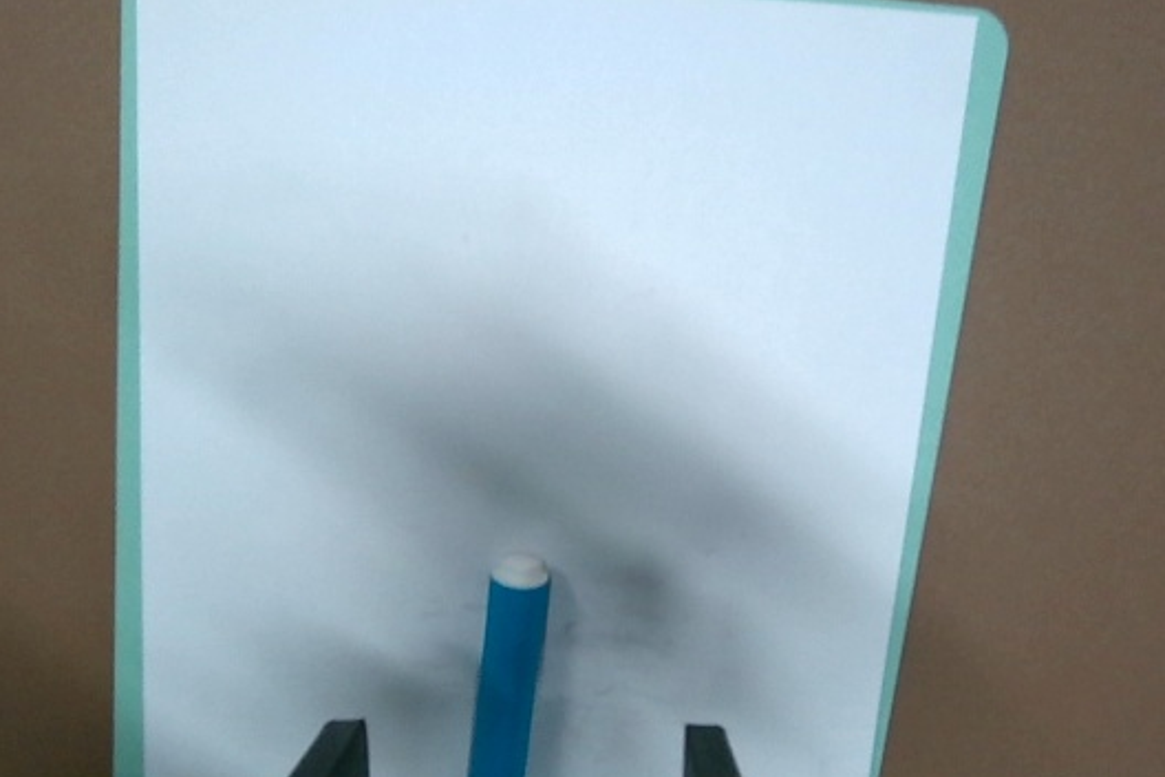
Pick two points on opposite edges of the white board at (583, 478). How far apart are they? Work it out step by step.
True span: about 22.2 cm
Endpoints: (117, 429), (924, 515)
Apparent span = sqrt((924 - 117)^2 + (515 - 429)^2) = 812 px
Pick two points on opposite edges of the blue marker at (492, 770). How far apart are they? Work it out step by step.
True span: about 1.6 cm
Endpoints: (469, 768), (526, 775)
Apparent span = sqrt((526 - 469)^2 + (775 - 768)^2) = 57 px
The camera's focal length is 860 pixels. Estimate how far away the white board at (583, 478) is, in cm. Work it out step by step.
Depth = focal length * true span / apparent span = 860 * 22.2 / 812 = 23.5 cm
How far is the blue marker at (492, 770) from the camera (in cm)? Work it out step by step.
Depth = focal length * true span / apparent span = 860 * 1.6 / 57 = 24.1 cm
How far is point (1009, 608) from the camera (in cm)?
23.7
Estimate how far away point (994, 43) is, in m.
0.212
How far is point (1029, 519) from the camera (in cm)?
23.3
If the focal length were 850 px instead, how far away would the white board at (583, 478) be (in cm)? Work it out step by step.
Depth = focal length * true span / apparent span = 850 * 22.2 / 812 = 23.2 cm
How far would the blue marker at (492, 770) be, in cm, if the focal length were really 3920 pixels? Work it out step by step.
Depth = focal length * true span / apparent span = 3920 * 1.6 / 57 = 110.0 cm
